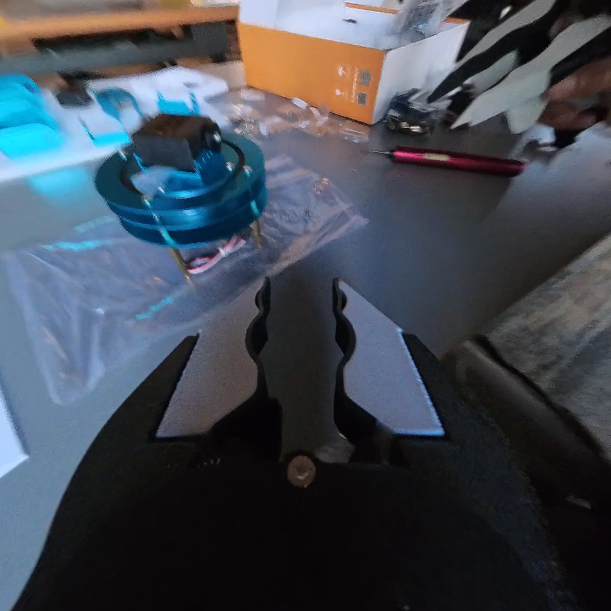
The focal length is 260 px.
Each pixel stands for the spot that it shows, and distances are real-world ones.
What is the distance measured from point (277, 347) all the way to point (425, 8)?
0.661 metres

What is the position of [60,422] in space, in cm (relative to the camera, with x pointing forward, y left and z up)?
(15.7, 15.0, -7.2)

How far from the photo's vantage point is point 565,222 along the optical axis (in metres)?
0.285

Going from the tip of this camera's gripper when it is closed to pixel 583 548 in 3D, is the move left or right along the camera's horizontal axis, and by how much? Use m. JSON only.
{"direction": "right", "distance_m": 0.231}

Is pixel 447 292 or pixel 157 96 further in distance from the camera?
pixel 157 96

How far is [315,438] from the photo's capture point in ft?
0.517

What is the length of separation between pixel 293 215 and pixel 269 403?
19.6cm

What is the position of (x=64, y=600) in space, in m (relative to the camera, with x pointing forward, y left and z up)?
(0.038, 0.035, -0.043)

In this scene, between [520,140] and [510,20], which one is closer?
[510,20]

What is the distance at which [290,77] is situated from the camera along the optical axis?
1.442 ft

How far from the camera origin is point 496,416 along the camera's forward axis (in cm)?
32.8

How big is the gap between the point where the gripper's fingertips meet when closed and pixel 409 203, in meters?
0.214

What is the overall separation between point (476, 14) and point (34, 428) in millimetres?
2527

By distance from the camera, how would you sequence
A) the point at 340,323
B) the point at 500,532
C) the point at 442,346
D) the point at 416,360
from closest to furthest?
the point at 500,532
the point at 416,360
the point at 340,323
the point at 442,346

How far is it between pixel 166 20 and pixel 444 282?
1.308m

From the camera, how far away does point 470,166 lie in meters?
0.329

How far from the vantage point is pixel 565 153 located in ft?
1.239

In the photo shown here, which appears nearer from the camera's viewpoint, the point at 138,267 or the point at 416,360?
the point at 416,360

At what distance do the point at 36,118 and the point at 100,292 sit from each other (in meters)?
0.333

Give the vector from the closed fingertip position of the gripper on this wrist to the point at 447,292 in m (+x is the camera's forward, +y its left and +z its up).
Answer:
(0.072, -0.125, -0.003)

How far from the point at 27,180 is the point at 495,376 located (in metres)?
0.641

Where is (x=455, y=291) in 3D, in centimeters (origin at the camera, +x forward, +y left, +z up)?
(22.6, -13.2, 1.3)

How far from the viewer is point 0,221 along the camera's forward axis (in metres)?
0.258

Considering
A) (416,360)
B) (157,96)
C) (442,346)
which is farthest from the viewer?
(157,96)

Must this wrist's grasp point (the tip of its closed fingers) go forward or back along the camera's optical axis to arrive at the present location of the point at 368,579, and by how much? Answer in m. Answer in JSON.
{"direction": "back", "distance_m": 0.114}

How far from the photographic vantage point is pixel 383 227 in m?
0.271

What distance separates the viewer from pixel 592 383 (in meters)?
0.968
